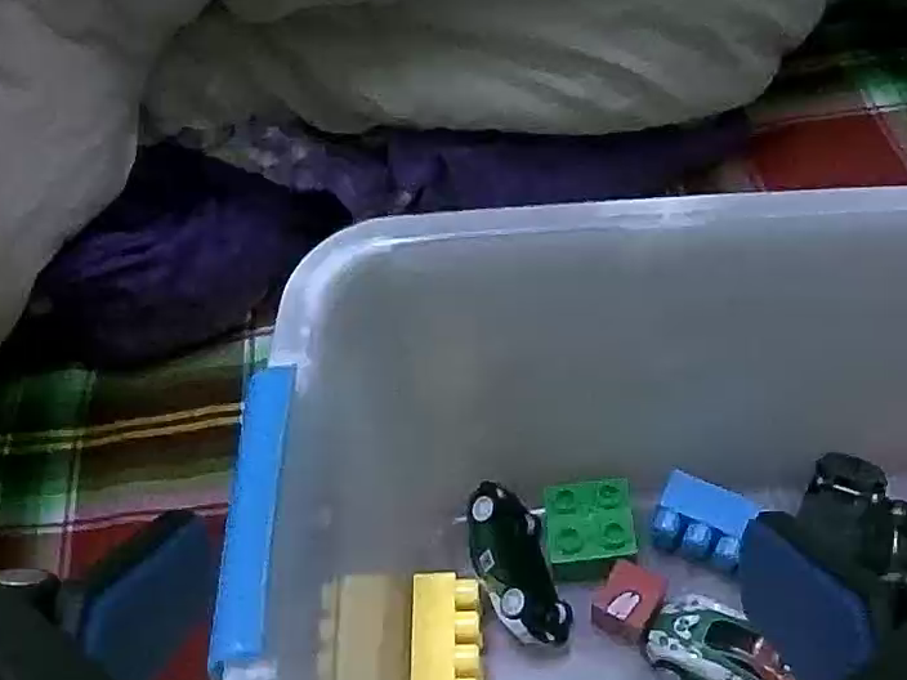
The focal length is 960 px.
- Which is it in the photo: is the yellow brick @ x=447, y=647 up or down from the blue brick @ x=706, y=509?
- down
- Given that the yellow brick @ x=447, y=647 won't move, must the green brick @ x=589, y=526 go left or right to reach it?
- left
- Is the width of the green brick @ x=589, y=526 small enough for fingers that open to 2 centimetres?
- no
- which way does the blue brick @ x=706, y=509 need to move to get to the yellow brick @ x=447, y=647? left or right?
- left
